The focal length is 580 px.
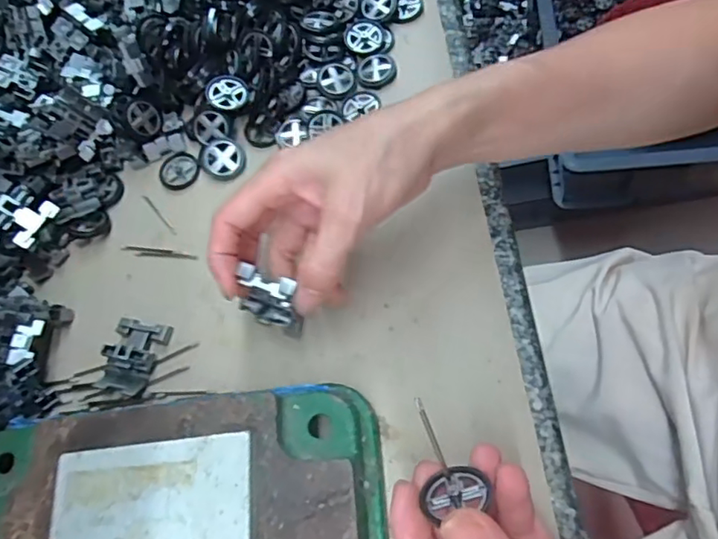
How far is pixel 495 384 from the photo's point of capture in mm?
303

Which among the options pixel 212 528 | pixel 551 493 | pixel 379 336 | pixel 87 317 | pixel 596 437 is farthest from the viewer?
pixel 596 437

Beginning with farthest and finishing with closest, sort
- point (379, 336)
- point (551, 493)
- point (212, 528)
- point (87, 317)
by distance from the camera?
point (87, 317) → point (379, 336) → point (551, 493) → point (212, 528)

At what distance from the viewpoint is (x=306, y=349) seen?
329 mm

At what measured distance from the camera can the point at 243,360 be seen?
0.33 m

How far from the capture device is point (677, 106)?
12.88 inches

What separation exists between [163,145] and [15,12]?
6.54 inches

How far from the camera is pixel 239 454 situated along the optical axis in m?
0.26

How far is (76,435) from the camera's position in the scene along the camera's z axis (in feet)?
0.96

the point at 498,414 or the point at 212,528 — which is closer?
the point at 212,528

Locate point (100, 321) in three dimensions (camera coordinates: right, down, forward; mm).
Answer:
(-162, 33, 366)

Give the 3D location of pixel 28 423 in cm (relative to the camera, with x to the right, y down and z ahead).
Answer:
(-18.2, 8.5, 32.2)

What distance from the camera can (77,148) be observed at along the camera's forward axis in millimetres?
390

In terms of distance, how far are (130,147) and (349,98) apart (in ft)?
0.51

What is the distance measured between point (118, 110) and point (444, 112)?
0.761 feet

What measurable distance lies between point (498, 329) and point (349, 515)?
0.13 m

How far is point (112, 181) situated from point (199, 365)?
0.501 feet

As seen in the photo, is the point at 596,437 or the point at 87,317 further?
the point at 596,437

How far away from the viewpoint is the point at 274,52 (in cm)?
40.0

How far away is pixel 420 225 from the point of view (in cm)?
34.9

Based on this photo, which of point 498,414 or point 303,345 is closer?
point 498,414

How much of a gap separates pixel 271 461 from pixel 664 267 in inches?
14.33

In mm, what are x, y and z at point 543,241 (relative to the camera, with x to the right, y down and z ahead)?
(340, -51, 1077)
